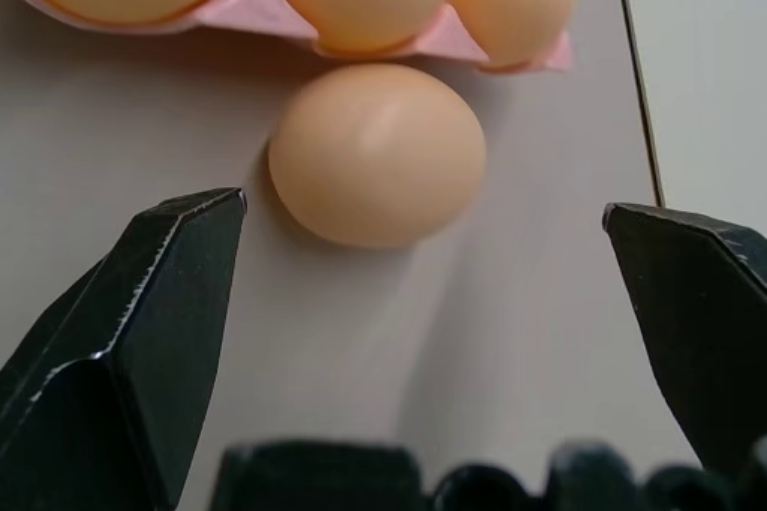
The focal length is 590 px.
[INFO] the egg seen at [378, 153] width (real): 4.6 cm.
